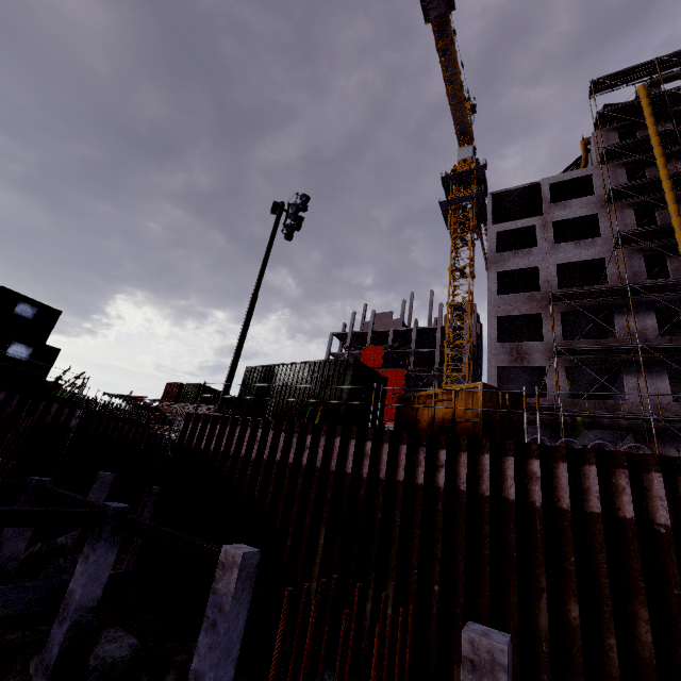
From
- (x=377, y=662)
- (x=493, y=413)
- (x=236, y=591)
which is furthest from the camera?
(x=493, y=413)

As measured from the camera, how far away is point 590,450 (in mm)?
7098

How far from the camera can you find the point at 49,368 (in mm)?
18297

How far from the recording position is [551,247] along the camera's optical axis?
25.8m

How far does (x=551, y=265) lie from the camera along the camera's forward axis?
25.2 m

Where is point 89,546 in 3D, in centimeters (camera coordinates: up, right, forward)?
(-567, -690, 938)

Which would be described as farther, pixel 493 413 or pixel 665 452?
pixel 665 452

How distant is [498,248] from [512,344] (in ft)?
36.9

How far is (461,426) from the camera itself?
9.68 m

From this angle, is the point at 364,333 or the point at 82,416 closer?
the point at 82,416

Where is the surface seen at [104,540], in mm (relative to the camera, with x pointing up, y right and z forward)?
(-5493, -6489, 9375)

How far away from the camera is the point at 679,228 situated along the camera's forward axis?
2011 cm

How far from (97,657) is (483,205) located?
5101cm

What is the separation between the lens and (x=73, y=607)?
28.6ft

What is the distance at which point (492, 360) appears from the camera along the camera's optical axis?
24375 millimetres

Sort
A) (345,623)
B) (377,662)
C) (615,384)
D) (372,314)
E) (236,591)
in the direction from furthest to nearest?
1. (372,314)
2. (615,384)
3. (236,591)
4. (345,623)
5. (377,662)

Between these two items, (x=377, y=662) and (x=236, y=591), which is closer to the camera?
(x=377, y=662)

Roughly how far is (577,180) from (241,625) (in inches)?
1398

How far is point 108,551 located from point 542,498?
1120 cm

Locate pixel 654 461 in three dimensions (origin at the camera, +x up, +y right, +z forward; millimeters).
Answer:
(-2330, 6067, 6570)

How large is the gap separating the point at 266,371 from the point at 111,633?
8973 mm

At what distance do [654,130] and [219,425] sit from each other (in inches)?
1299

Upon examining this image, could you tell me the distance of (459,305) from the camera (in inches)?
1597
